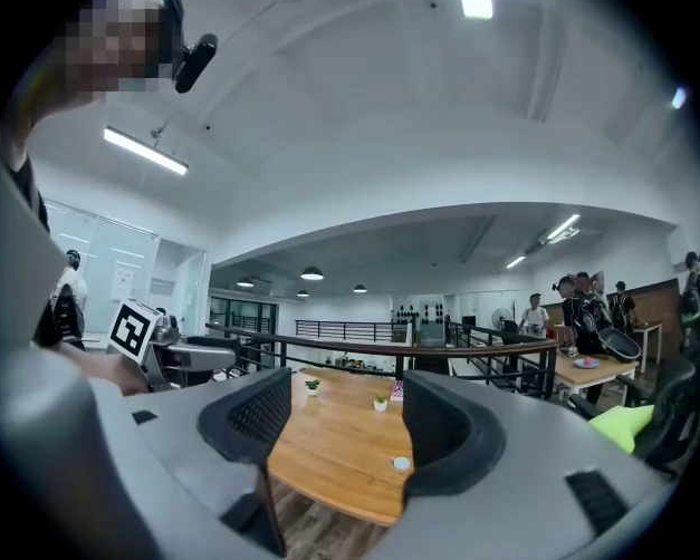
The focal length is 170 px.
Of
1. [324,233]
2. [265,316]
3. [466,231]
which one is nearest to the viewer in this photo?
[324,233]

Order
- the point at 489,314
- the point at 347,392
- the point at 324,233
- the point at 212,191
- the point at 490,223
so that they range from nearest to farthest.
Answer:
the point at 347,392
the point at 324,233
the point at 212,191
the point at 490,223
the point at 489,314

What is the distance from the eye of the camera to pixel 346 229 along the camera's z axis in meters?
1.714

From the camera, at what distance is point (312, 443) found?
463 mm

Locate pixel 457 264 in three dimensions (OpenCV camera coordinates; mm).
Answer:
(3865, -572, 5514)

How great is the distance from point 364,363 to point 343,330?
164.0 cm

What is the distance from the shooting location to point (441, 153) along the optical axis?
4.515ft

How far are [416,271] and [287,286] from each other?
505.0 centimetres

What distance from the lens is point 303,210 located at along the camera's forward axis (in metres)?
1.928

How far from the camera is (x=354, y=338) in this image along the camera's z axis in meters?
6.957

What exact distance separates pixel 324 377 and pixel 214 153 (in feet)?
10.795

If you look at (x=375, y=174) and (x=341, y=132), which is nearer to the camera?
(x=375, y=174)

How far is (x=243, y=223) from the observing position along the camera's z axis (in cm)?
248.9

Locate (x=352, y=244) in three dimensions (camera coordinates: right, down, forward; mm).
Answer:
(65, -1027, 4882)

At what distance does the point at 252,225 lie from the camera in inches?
92.32

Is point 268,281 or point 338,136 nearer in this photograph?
point 338,136

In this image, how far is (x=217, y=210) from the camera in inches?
103.67

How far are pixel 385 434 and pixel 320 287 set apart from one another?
23.904 feet

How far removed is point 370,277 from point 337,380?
5676 millimetres

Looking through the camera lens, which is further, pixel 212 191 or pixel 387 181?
pixel 212 191

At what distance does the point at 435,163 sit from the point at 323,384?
215.5 cm

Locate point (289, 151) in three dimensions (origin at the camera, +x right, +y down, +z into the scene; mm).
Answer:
(-911, -1974, 2160)

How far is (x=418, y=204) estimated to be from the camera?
1360 mm
